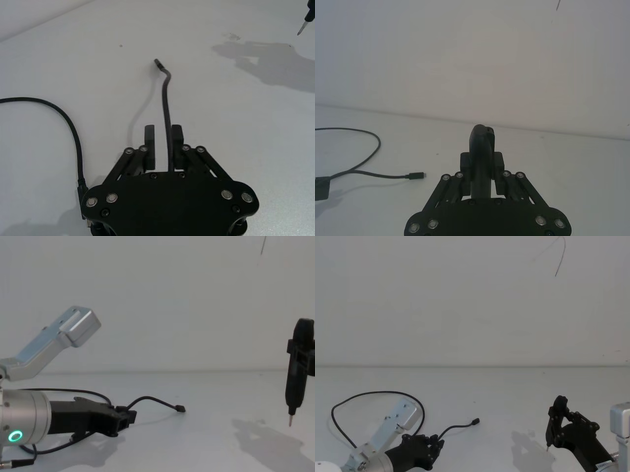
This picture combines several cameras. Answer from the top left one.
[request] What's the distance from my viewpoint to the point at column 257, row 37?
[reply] 319 millimeters
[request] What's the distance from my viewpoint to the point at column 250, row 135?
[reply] 214 millimeters
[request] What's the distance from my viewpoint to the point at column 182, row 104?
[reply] 245 millimeters
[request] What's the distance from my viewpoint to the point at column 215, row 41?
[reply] 320 millimeters
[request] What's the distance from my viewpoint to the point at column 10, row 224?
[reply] 174 millimeters
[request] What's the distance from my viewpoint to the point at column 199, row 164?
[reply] 137 millimeters
